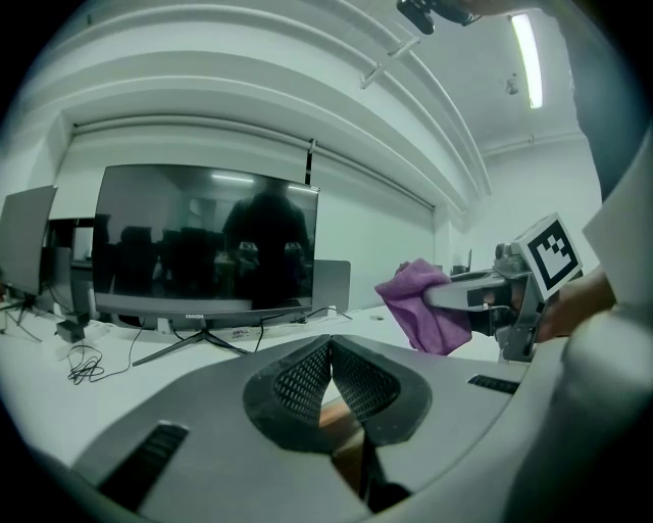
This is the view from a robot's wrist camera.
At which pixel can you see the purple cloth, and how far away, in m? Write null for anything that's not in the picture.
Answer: (420,315), 0.177 meters
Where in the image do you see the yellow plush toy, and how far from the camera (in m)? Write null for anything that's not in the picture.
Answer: null
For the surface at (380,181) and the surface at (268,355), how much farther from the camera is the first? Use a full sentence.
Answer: The distance from the camera to the surface at (380,181) exceeds that to the surface at (268,355) by 1.133 meters.
